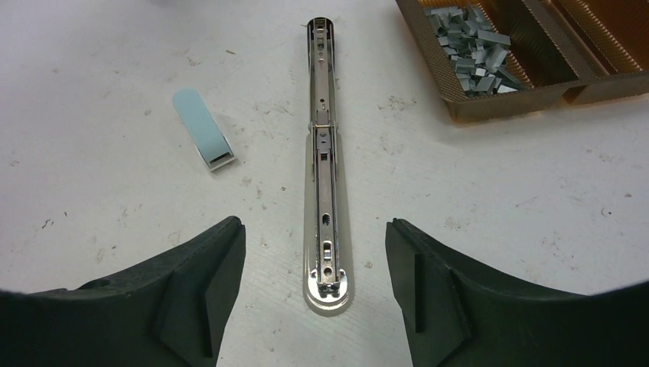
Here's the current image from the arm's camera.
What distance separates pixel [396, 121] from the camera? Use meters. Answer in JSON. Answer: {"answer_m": 0.312}
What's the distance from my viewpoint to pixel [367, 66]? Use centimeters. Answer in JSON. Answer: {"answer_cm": 34.8}
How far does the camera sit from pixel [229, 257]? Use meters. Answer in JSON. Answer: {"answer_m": 0.119}
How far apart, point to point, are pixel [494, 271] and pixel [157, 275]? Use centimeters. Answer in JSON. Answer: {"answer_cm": 8.6}
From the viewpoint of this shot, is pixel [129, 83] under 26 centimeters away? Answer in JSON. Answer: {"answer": false}
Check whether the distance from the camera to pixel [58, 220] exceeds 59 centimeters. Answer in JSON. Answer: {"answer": false}
